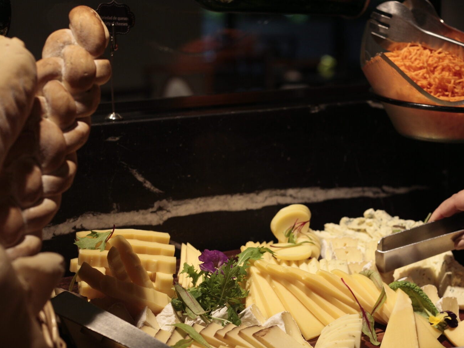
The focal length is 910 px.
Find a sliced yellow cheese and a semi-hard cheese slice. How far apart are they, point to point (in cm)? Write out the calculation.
Sliced yellow cheese: at (133, 234), depth ≈ 98.7 cm
Semi-hard cheese slice: at (144, 258), depth ≈ 95.6 cm
Offset across the image ≈ 3.1 cm
Depth offset = 98.7 − 95.6 = 3.1 cm
Distance = √(offset across the image² + depth offset²) = √(3.1² + 3.1²) = 4.4 cm
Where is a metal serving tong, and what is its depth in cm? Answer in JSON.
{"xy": [426, 240], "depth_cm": 99.0}
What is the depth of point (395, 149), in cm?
122.8
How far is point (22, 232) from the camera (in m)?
0.685
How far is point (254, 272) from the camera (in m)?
0.987
